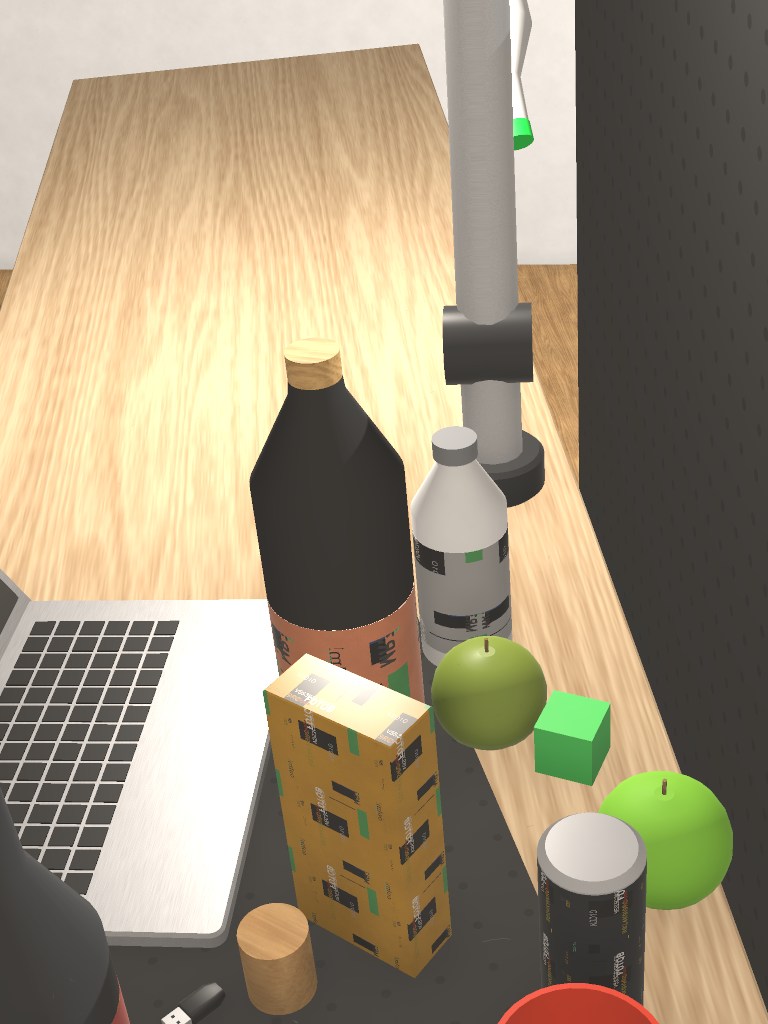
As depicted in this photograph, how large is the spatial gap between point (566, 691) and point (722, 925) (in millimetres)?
220

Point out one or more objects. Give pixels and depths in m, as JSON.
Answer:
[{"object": "bottle", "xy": [335, 530], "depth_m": 0.798}, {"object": "can", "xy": [592, 903], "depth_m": 0.696}]

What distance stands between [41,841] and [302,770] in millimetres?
224

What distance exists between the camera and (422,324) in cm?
150.3

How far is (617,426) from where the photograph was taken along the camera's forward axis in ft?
7.781

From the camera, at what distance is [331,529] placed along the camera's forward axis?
0.797 m

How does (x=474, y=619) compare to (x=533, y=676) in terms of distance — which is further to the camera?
(x=474, y=619)

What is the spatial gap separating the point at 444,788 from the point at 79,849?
0.759 feet

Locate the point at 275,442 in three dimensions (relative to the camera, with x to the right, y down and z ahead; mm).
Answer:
(-59, -38, 803)

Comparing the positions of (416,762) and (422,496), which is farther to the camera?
(422,496)

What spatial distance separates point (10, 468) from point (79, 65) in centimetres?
262.2

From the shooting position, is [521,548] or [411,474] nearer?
[521,548]

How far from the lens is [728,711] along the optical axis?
1846mm

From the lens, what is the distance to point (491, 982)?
81.3 centimetres

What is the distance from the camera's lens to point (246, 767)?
95.6cm

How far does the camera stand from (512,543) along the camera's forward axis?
1.167 metres

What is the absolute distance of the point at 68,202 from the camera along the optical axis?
187.4cm

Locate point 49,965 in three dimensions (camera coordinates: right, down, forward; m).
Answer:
(-0.135, 0.183, 0.592)
